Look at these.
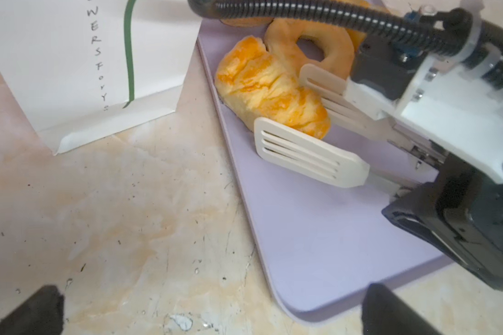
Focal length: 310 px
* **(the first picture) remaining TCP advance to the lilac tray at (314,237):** 13.9 centimetres
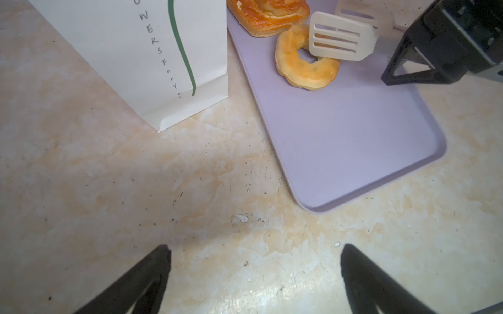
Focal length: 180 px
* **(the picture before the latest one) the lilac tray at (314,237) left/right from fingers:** right: 9.1 centimetres
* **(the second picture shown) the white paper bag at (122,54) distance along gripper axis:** 8.5 centimetres
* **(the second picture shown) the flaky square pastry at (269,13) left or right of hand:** right
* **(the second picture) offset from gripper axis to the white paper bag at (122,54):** left: 9.5 centimetres, up: 9.1 centimetres
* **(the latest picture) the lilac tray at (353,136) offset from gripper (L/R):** right: 15.1 centimetres
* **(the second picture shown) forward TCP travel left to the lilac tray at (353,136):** 18.7 centimetres
